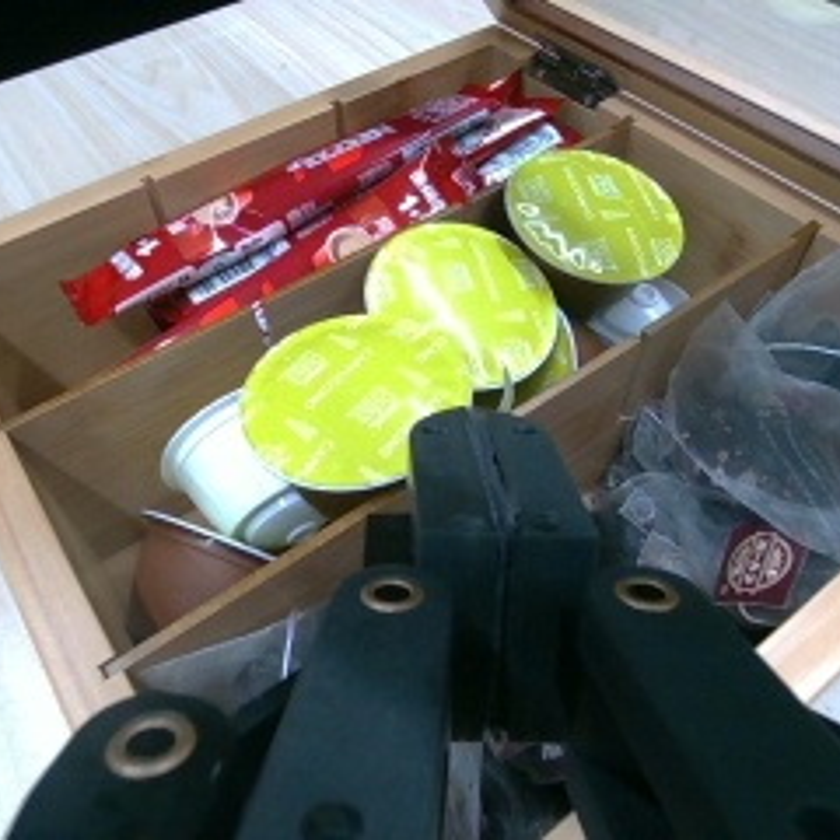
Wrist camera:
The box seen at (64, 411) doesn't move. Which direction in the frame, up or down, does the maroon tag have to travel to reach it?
Up

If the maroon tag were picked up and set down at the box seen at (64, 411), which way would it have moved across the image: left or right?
Left

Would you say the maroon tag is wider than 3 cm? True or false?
False

